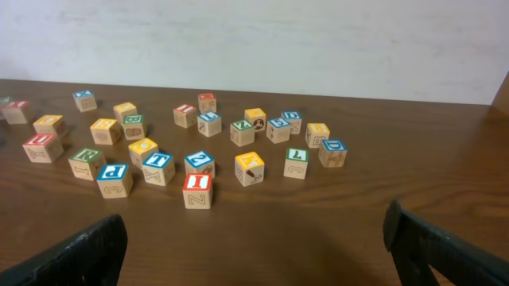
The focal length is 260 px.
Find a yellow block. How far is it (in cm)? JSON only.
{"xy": [250, 161], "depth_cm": 33.5}
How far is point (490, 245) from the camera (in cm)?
27.6
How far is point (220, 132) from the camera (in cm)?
44.9
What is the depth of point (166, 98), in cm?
55.2
